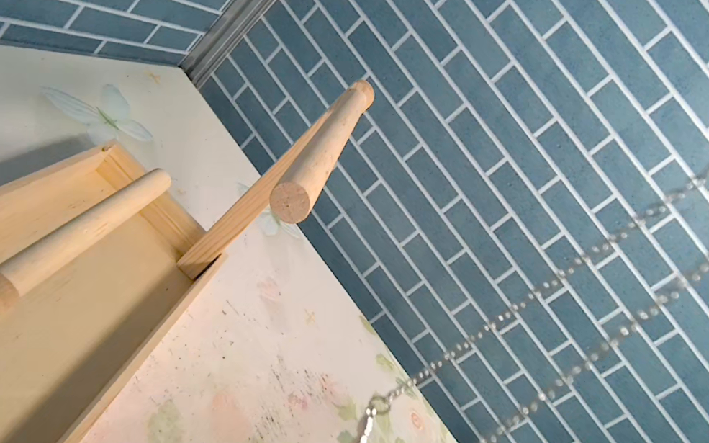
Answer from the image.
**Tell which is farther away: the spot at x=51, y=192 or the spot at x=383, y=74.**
the spot at x=383, y=74

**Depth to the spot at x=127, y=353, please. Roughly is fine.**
0.40 m

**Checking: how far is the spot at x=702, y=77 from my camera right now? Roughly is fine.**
0.58 m

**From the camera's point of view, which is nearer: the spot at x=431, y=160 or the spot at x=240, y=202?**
the spot at x=240, y=202

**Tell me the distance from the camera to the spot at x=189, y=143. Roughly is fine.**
0.63 m

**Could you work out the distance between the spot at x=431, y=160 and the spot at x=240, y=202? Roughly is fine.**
0.35 m

